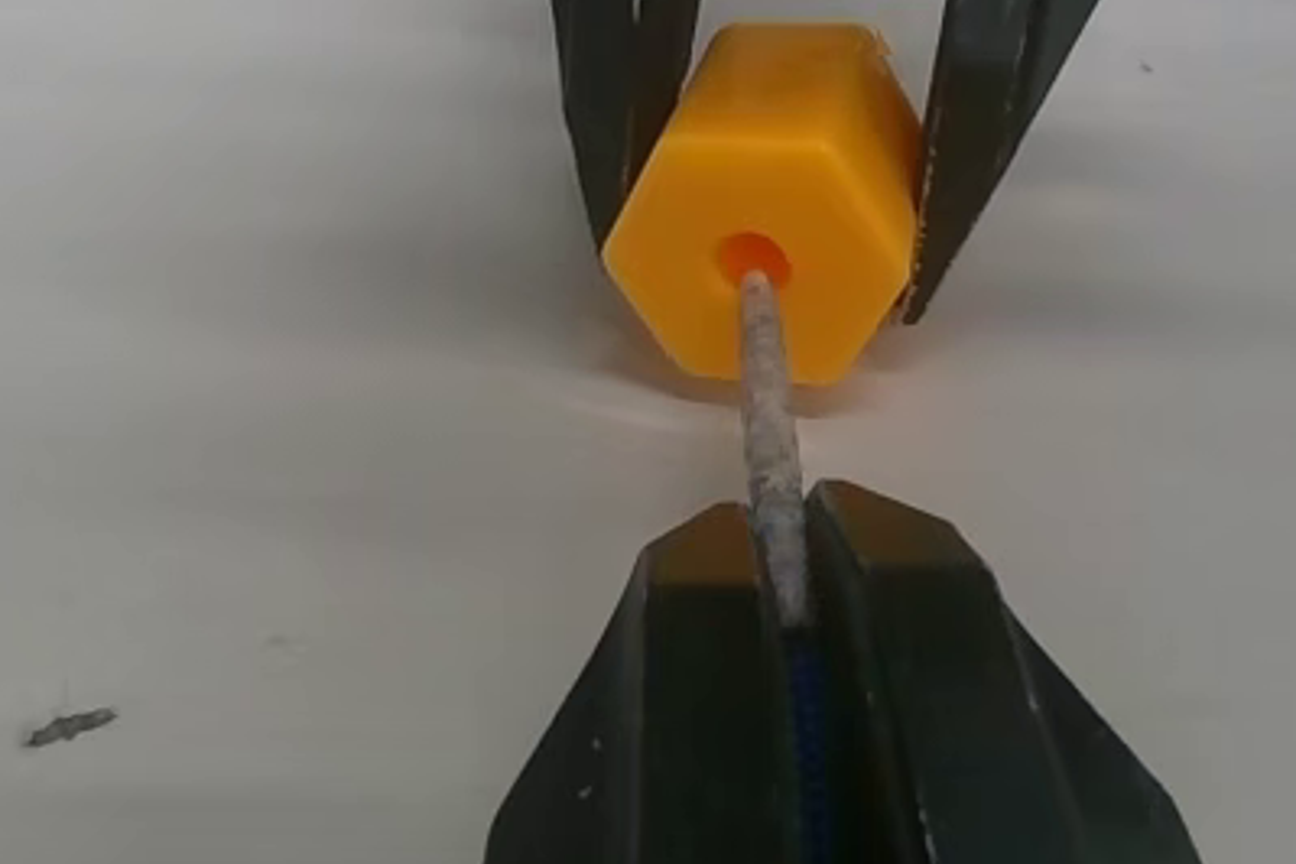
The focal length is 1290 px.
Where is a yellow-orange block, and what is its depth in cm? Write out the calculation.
Pixel: (781, 173)
Endpoints: (630, 196), (909, 207)
Apparent size = √((909 − 630)² + (207 − 196)²) = 279 px
Physical size ≈ 2.8 cm
Depth = focal length × physical size ÷ apparent size = 1290 × 2.8 ÷ 279 = 12.9 cm
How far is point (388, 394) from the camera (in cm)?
13.9
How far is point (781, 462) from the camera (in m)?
0.10
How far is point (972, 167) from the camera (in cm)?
12.8
